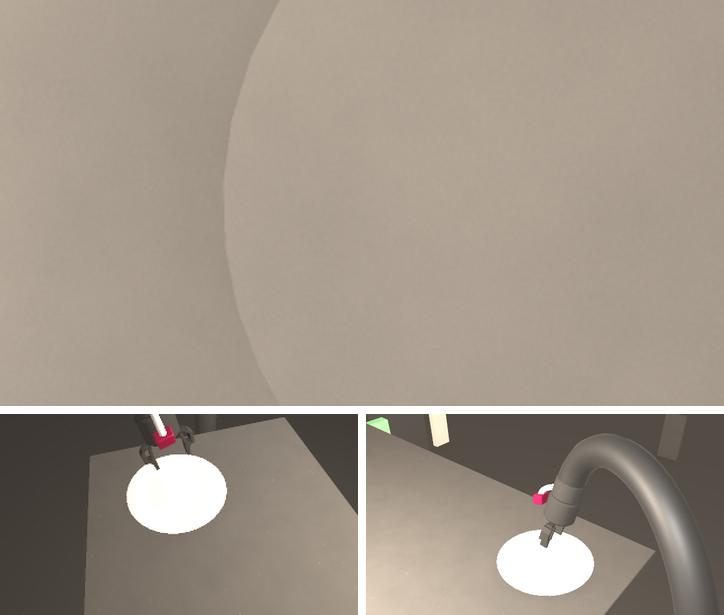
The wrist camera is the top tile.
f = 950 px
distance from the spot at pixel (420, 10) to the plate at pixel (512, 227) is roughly 44 mm
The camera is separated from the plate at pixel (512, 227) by 179 mm.
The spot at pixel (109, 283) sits 197 mm from the camera.
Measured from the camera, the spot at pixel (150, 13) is 189 mm away.
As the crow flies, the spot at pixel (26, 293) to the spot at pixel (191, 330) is 35 mm.
